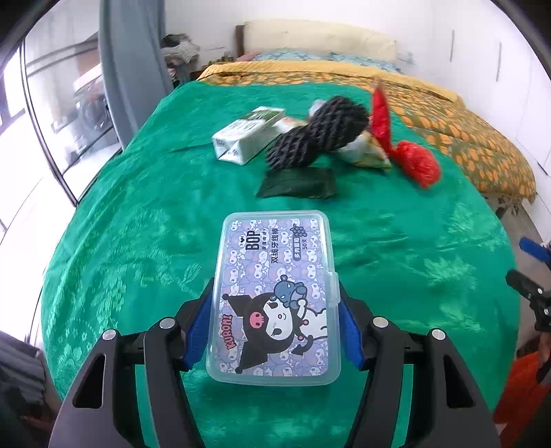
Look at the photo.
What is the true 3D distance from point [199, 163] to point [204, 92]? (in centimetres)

42.7 cm

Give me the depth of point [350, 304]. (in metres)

0.086 m

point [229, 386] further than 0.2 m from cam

Nope

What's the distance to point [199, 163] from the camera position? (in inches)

10.8 in

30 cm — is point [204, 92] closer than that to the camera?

Nope

